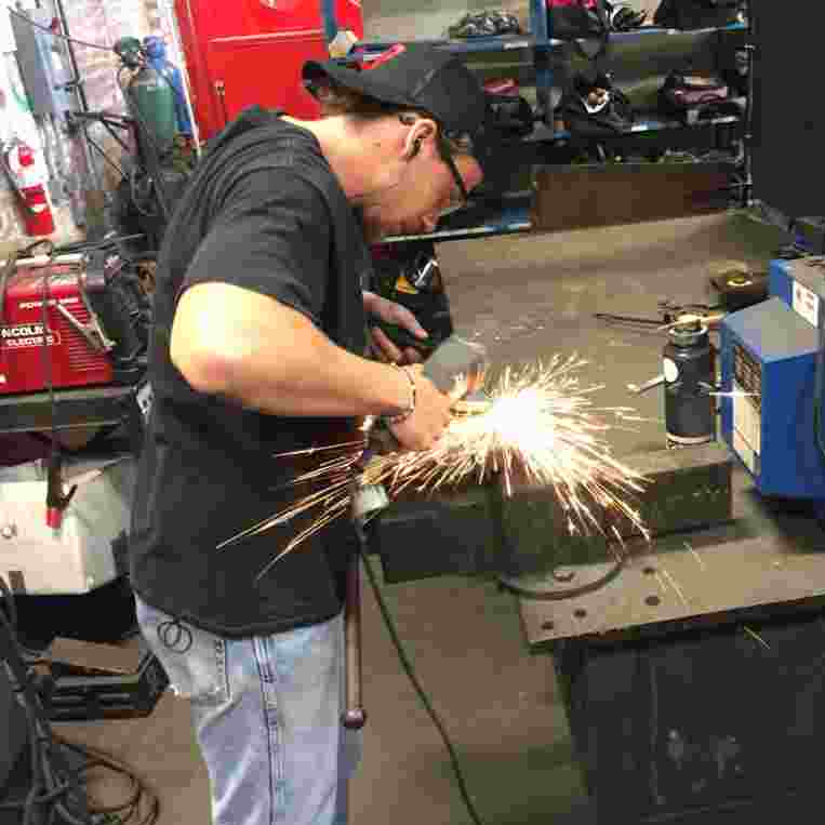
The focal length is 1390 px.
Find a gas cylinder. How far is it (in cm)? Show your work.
Location: (154, 106)
Endpoints: (143, 64), (168, 151)
Apparent size = sqrt((168 - 143)**2 + (151 - 64)**2) = 91 px
Actual size ~ 32.2 cm
Distance from the camera = focal length * actual size / apparent size = 1390 * 32.2 / 91 = 491.8 cm
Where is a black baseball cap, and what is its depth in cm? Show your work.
Location: (416, 90)
Endpoints: (308, 61), (490, 117)
Apparent size = sqrt((490 - 308)**2 + (117 - 61)**2) = 190 px
Actual size ~ 28.6 cm
Distance from the camera = focal length * actual size / apparent size = 1390 * 28.6 / 190 = 209.2 cm
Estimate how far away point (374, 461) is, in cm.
210.7
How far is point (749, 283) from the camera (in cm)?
302.1
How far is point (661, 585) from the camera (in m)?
2.027
